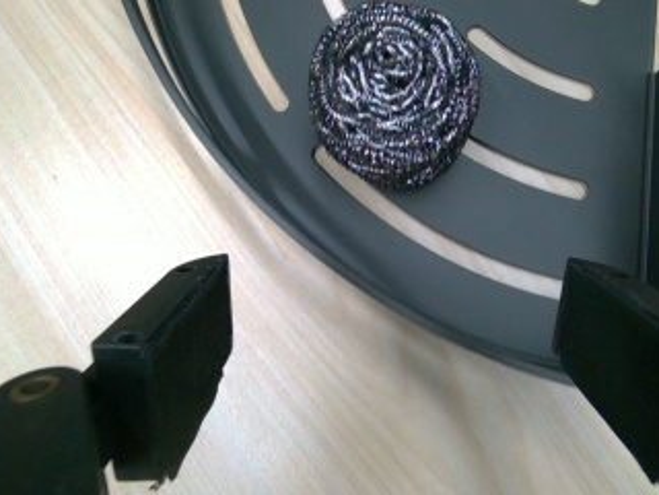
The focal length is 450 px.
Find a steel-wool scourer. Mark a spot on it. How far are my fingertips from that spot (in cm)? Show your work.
Where the fingertips would meet: pixel (384, 273), depth ≈ 11.2 cm
Steel-wool scourer: pixel (392, 93), depth ≈ 14.4 cm
Forward = object depth - fingertip depth = 14.4 - 11.2 = 3.2 cm
Right of the fingertips ≈ 0.5 cm
Down from the fingertips ≈ -5.6 cm
Total distance = √(forward² + right² + down²) = √(3.2² + 0.5² + (-5.6)²) = 6.5 cm
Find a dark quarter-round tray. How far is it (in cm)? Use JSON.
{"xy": [575, 62], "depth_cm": 18.3}
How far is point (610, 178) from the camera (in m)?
0.179
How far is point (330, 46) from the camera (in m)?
0.150
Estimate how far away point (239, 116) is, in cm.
18.3
